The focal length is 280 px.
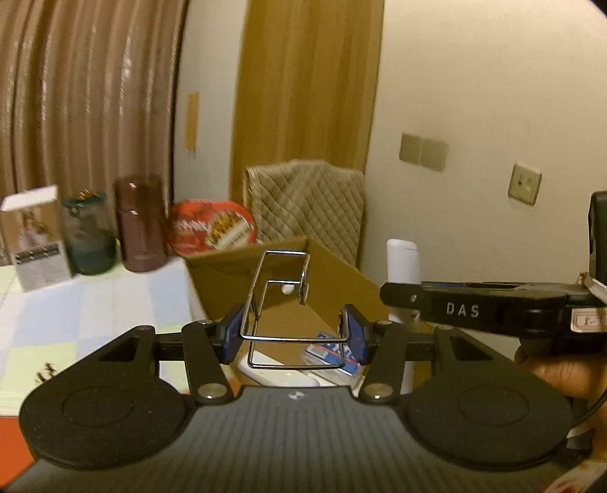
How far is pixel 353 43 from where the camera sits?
73.9 centimetres

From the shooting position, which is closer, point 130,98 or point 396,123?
point 396,123

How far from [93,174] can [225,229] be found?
40.30 inches

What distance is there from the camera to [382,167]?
3.031 feet

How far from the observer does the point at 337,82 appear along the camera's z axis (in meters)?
0.772

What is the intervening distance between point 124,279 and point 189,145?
0.637 m

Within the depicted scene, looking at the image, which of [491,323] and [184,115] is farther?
[184,115]

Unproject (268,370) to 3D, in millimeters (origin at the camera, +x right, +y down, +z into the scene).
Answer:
(-36, 170, 344)

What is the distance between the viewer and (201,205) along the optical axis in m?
0.602

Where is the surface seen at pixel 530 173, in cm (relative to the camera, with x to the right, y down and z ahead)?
(59.0, -16.8, 51.9)

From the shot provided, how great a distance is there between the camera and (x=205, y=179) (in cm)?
90.3

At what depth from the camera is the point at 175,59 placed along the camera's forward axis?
3.605 ft

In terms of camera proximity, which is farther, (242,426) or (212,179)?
(212,179)

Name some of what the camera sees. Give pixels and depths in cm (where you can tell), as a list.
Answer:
- white book-like box [34, 243]
- checked tablecloth [76, 322]: 36.5 cm
- red round tin [213, 228]: 61.3 cm
- bent chrome wire rack [281, 300]
- open cardboard box [228, 273]: 42.3 cm
- brown canister [140, 224]: 50.9 cm

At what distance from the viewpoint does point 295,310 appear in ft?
1.629

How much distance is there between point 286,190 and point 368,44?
0.595 metres

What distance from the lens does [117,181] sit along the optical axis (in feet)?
1.583

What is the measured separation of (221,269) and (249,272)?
48 mm
